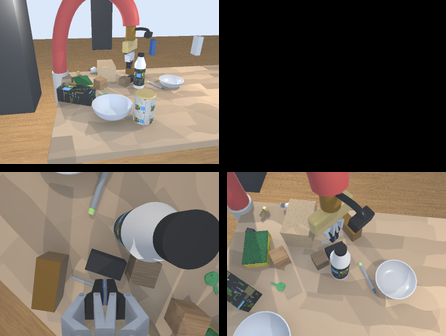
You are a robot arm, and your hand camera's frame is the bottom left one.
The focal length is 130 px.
Question: Please tell me whether the pen located at (100, 183) or the key located at (212, 280) is farther from the camera.
Answer: key

Question: How far is it from the cube located at (142, 272) over to the block located at (106, 264), in cm? Just the number.
Answer: 5.8

Question: Taking depth into account, what's the distance between pixel (10, 250) and the bottle located at (171, 236), in cm? Just the number.
Answer: 26.2

Question: how far apart the pen located at (100, 183) and the key located at (212, 280)
Measure in cm. Just the number.
Answer: 26.5

